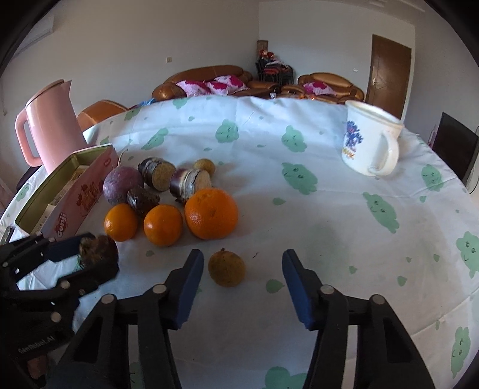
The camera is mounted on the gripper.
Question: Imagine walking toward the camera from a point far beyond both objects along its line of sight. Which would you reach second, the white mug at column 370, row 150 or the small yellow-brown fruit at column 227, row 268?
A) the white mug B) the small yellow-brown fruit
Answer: B

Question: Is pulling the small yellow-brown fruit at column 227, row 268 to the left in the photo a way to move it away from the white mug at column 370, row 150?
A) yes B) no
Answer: A

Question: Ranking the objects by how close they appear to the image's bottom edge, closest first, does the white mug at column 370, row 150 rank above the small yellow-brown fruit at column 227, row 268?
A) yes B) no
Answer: B

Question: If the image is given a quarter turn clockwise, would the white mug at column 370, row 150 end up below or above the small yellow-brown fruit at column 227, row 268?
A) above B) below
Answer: B

